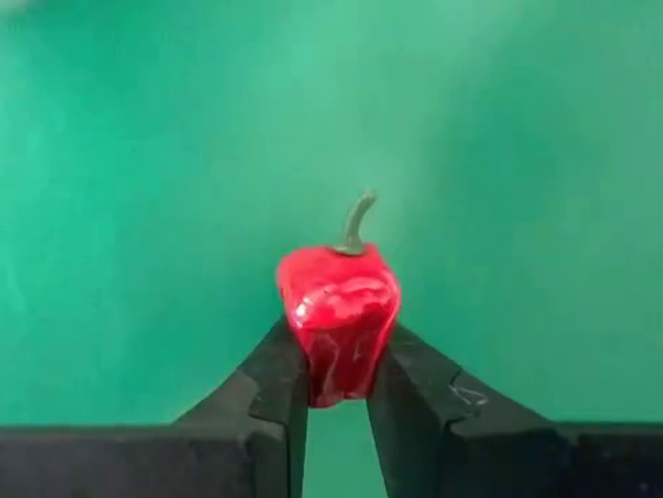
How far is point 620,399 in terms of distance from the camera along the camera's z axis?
0.156 m

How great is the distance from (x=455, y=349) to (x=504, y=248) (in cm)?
3.7

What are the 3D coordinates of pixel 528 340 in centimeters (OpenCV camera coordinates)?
(6.5, 3.1, 15.3)

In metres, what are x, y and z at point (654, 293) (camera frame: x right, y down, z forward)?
(0.109, 0.015, 0.160)

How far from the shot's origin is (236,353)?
0.451ft

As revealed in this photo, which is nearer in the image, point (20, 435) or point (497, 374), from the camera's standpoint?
point (20, 435)

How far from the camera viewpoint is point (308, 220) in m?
0.142

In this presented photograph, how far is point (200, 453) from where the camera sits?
0.034 meters

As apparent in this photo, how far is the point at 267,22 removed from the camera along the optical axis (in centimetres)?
14.6

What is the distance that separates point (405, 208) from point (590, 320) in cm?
7.3

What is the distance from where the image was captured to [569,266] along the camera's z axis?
0.513 ft

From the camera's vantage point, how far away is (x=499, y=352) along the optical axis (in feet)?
0.496

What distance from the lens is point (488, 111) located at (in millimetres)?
155

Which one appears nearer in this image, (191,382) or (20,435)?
(20,435)

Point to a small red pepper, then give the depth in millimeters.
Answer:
(337, 320), 85 millimeters

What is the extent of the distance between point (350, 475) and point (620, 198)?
130 mm

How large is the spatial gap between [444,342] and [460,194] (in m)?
0.049

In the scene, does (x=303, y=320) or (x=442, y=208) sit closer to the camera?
(x=303, y=320)
